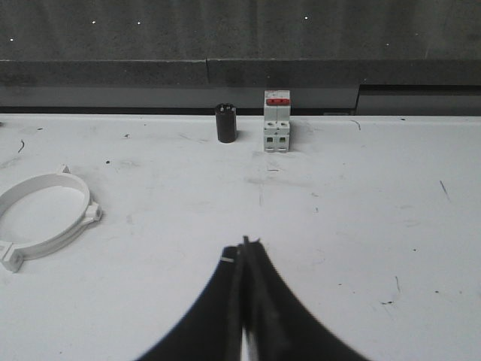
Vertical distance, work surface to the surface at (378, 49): 9.7 centimetres
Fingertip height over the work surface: 22.9 centimetres
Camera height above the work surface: 33.0 centimetres
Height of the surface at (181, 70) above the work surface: 8.2 centimetres
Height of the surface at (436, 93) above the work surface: 3.6 centimetres
